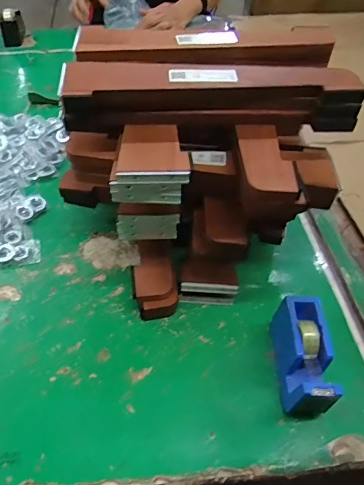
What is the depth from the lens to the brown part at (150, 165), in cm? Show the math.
Edges: (110, 174), (190, 174)
True span across the view ≈ 9.5 cm
Apparent span = 190 - 110 = 80 px
Focal length ≈ 410 px
Depth = focal length × true span / apparent span = 410 × 9.5 / 80 = 48.7 cm
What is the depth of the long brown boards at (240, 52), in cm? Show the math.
Edges: (75, 45), (333, 45)
True span across the view ≈ 34.6 cm
Apparent span = 333 - 75 = 258 px
Depth = focal length × true span / apparent span = 410 × 34.6 / 258 = 55.0 cm
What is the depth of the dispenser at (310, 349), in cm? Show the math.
Edges: (294, 296), (314, 416)
True span across the view ≈ 15.2 cm
Apparent span = √((314 - 294)² + (416 - 296)²) = 122 px
Depth = focal length × true span / apparent span = 410 × 15.2 / 122 = 51.1 cm
